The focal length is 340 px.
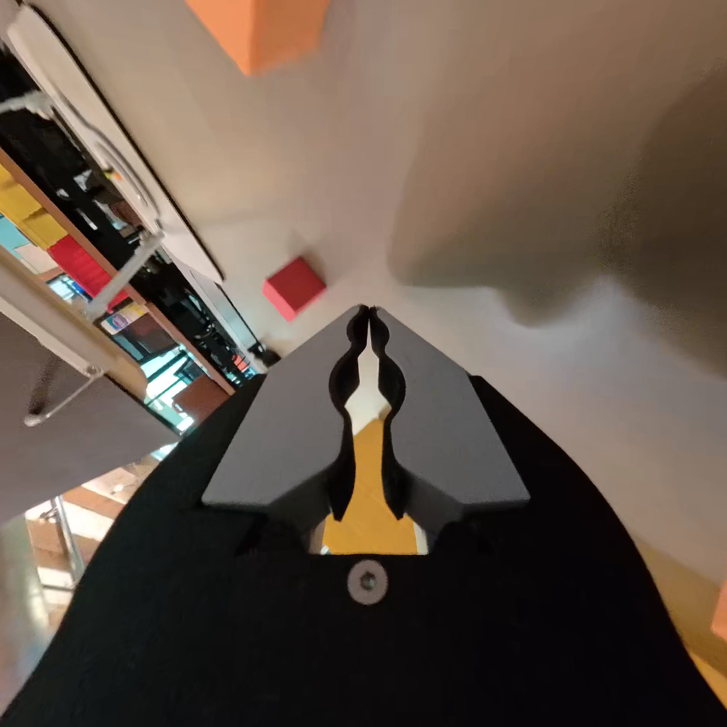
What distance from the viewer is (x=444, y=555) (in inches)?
2.22

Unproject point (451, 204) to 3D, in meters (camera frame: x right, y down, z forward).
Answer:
(0.027, -0.048, 0.100)

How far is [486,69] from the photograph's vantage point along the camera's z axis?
70 millimetres

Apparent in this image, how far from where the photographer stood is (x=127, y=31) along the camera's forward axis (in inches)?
6.31

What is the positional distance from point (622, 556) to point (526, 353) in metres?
0.08

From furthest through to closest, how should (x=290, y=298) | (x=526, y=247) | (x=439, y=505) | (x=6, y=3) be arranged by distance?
(x=6, y=3)
(x=290, y=298)
(x=526, y=247)
(x=439, y=505)

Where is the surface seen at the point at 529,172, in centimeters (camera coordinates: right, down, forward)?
(4.0, -4.6, 7.8)

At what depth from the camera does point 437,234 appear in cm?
11.2

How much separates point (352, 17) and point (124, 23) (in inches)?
5.98

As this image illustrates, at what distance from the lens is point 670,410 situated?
97 millimetres

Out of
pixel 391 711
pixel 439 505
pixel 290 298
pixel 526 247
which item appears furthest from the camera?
pixel 290 298

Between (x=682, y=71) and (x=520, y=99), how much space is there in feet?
0.09

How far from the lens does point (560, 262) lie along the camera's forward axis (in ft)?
0.29

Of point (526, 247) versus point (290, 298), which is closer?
point (526, 247)

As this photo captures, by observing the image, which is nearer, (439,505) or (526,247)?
(439,505)

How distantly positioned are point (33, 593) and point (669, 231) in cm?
381.2

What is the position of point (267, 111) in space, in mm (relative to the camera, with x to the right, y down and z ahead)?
(-37, -98, 130)

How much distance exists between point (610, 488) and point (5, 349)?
1.356 feet

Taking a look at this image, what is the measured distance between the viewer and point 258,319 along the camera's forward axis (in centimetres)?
38.6

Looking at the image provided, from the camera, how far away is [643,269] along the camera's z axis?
0.08m

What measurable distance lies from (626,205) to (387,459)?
0.07 m

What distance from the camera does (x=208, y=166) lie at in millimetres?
201

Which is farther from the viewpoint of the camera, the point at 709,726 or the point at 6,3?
the point at 6,3
